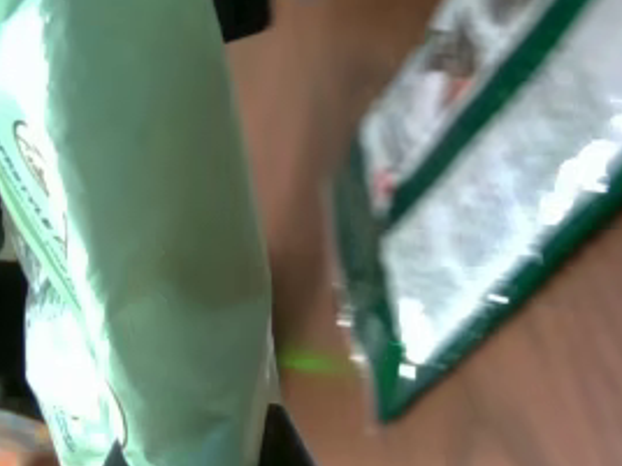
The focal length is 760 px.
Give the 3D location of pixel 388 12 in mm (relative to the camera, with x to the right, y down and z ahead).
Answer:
(38, -111, 382)

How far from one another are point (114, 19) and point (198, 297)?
0.029 m

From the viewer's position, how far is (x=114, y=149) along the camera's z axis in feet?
0.230

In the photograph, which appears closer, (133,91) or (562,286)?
(133,91)

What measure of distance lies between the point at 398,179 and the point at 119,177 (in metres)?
0.249

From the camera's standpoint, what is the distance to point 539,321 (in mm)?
244

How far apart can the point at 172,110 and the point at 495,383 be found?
0.207 meters

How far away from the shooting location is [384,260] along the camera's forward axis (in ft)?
1.015

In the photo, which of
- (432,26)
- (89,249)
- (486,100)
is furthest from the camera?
(432,26)

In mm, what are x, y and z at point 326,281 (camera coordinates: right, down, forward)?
(6, 24, 384)

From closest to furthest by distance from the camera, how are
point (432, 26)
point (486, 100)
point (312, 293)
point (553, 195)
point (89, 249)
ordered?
1. point (89, 249)
2. point (553, 195)
3. point (486, 100)
4. point (432, 26)
5. point (312, 293)

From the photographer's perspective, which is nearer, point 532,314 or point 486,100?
point 532,314

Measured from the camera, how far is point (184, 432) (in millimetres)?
73

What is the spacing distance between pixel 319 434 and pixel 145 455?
298 millimetres

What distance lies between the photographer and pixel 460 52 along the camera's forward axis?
29.0cm

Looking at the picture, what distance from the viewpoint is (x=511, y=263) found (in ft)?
0.796

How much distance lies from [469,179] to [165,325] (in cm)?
20.7

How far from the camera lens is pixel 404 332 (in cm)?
29.0

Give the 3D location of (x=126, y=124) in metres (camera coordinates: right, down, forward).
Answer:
(-0.018, -0.011, 0.070)

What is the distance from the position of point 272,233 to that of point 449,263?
8.40 inches

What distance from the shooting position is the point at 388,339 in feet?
0.987

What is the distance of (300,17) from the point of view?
497 millimetres

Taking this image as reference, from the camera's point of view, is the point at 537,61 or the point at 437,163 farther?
the point at 437,163
